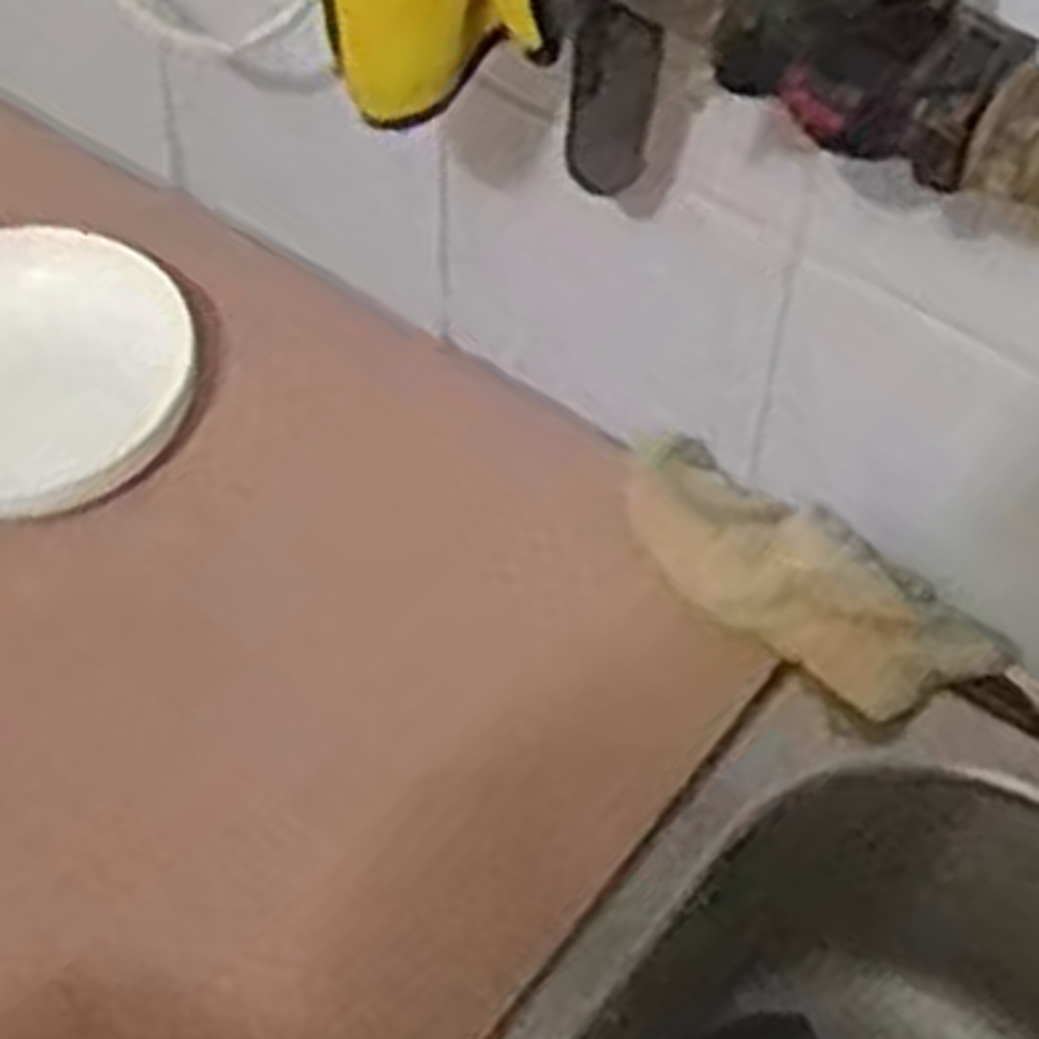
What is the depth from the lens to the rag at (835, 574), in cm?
73.1
